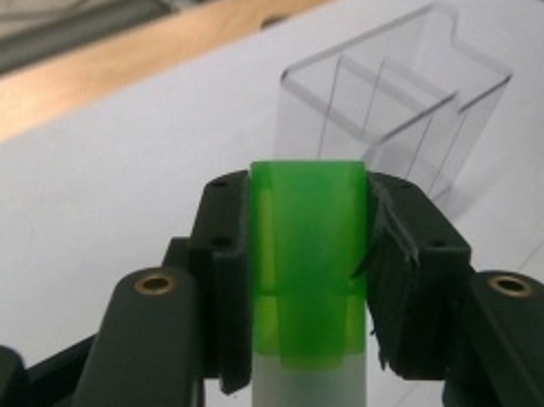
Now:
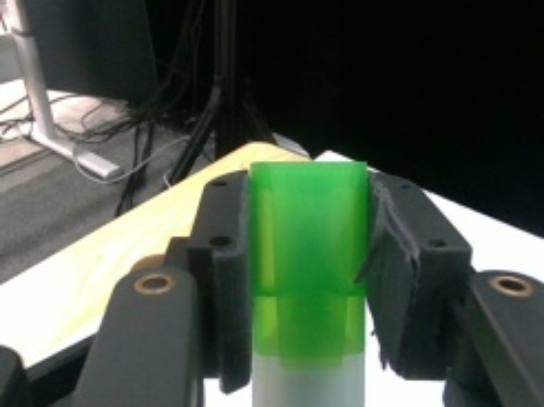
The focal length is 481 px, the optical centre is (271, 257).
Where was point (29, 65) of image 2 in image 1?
out of view
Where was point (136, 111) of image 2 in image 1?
out of view
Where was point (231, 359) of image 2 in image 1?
on the gripper
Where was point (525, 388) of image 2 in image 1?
on the gripper
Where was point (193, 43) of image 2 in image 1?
out of view
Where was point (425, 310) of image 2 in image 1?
on the gripper
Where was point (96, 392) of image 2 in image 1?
on the gripper
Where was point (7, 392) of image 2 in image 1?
on the gripper
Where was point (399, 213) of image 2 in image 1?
on the gripper
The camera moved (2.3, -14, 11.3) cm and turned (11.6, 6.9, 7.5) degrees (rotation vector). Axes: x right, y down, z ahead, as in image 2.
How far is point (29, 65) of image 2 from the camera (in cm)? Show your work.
Same point in image 1: out of view, so can't triangulate
Depth by eye ≈ 152.7 cm
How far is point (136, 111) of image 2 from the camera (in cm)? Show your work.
Same point in image 1: out of view, so can't triangulate
Depth by eye ≈ 182.8 cm
